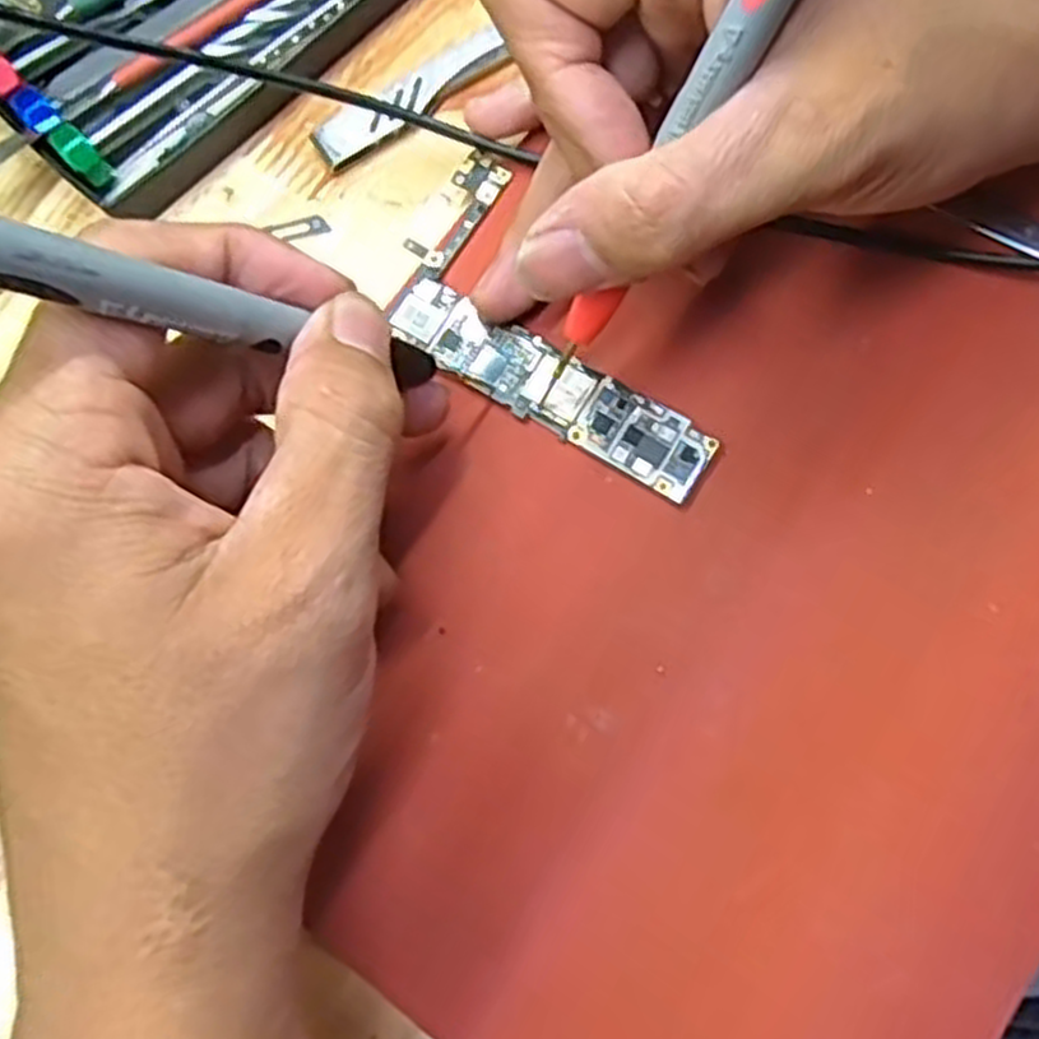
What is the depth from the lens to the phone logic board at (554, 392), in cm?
23.7
